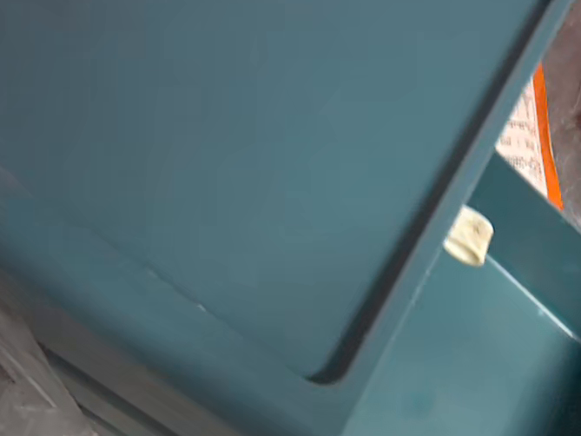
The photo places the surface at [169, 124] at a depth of 150 millimeters.
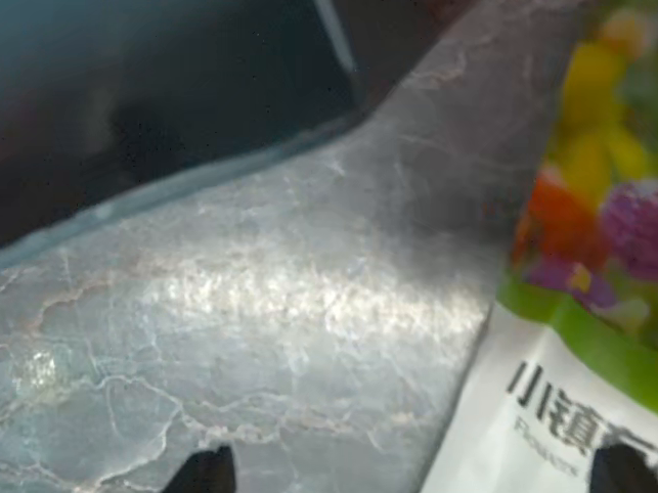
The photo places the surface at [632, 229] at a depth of 115 millimeters.
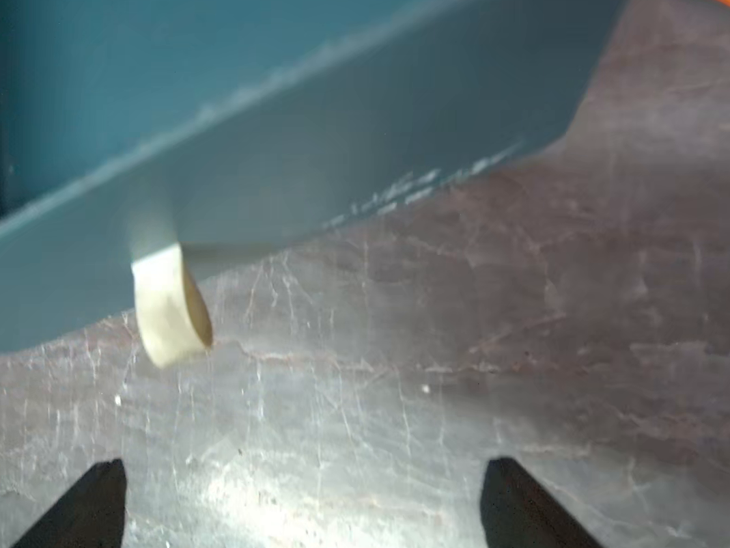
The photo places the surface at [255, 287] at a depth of 214 millimeters.
